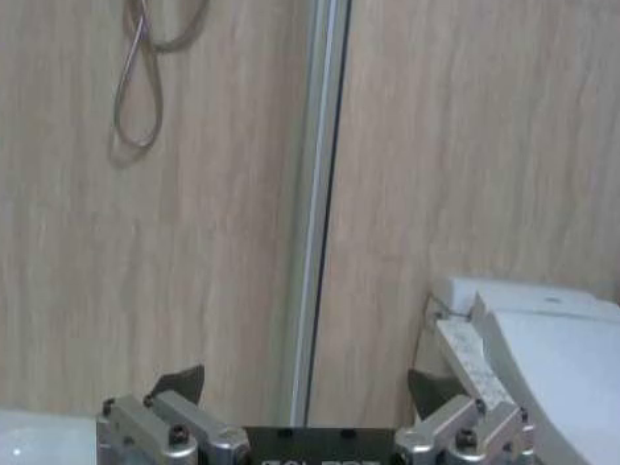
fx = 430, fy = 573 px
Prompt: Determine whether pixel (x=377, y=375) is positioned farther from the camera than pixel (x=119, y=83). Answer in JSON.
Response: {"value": true}

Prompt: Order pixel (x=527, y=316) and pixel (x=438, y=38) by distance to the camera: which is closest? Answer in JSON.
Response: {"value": "pixel (x=527, y=316)"}

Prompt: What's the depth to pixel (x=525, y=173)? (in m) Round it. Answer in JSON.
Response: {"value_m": 1.3}

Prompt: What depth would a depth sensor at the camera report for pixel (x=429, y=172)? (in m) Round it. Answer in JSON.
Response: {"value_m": 1.3}

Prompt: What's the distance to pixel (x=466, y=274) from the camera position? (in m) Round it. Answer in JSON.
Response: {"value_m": 1.4}

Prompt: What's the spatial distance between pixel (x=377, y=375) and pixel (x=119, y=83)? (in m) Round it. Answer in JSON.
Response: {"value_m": 1.0}

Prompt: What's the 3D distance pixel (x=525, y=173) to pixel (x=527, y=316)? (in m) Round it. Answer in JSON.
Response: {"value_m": 0.4}

